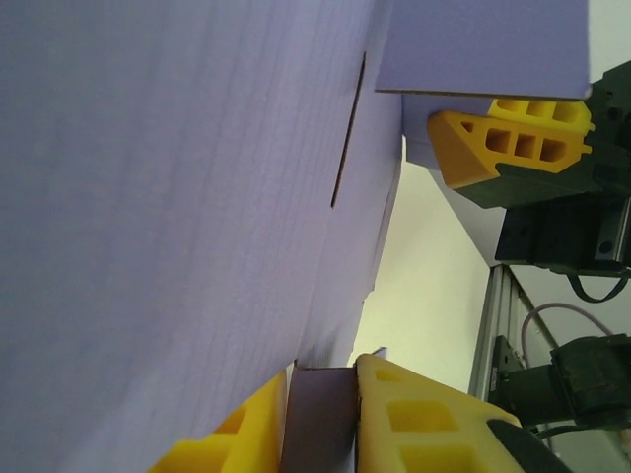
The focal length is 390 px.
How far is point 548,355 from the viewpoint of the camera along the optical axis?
0.721 metres

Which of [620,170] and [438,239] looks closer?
[620,170]

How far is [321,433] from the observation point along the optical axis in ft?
0.265

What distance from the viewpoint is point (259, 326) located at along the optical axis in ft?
0.224

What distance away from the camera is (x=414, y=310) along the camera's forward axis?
429 millimetres

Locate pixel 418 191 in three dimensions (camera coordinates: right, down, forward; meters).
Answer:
(0.166, -0.070, 0.603)

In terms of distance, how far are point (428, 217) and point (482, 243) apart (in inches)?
7.74

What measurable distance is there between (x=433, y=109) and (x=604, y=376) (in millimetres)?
382

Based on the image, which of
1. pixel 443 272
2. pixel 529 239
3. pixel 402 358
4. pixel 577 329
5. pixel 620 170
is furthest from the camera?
pixel 577 329

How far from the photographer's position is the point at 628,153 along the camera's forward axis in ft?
0.585

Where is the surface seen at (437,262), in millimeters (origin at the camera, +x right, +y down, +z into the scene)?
(174, 36, 538)

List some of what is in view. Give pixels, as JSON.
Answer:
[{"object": "paper box", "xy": [177, 197]}]

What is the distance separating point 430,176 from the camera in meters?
0.685

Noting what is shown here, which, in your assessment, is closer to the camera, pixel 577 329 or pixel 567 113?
pixel 567 113

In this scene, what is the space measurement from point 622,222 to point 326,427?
18.2 centimetres

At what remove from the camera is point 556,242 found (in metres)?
0.209

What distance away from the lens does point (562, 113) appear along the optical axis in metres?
0.183
